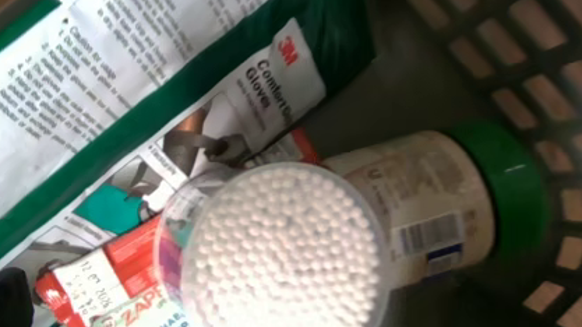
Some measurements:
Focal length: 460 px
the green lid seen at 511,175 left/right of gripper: right
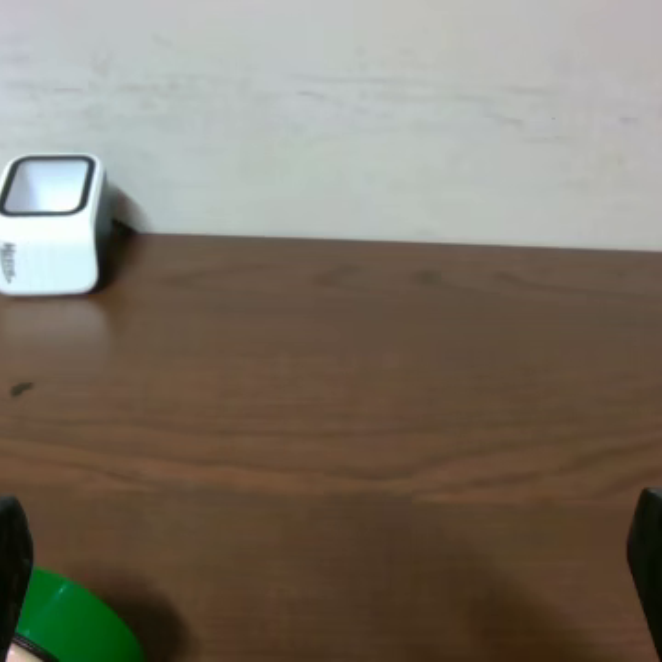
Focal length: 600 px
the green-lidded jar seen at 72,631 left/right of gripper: left
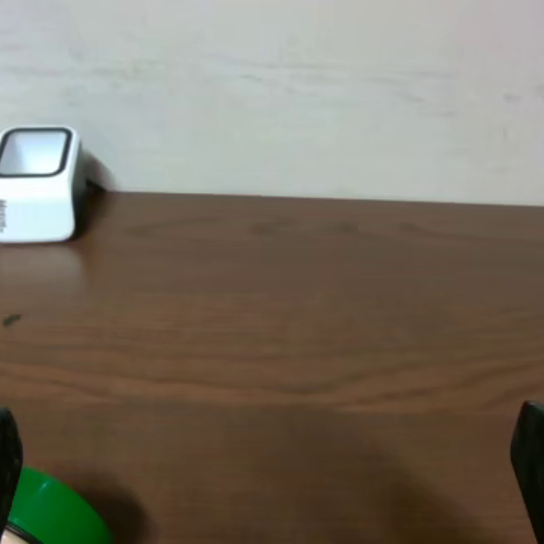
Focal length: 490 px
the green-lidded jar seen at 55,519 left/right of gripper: left
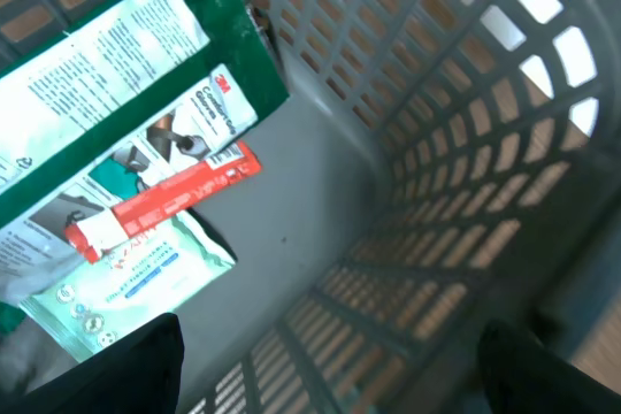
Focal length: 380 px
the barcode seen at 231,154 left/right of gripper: left
